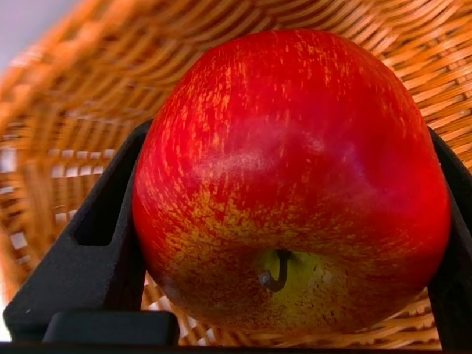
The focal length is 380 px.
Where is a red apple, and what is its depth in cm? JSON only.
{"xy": [289, 187], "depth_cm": 6.3}
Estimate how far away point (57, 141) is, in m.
0.152
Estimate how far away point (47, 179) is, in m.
0.150
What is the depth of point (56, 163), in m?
0.153
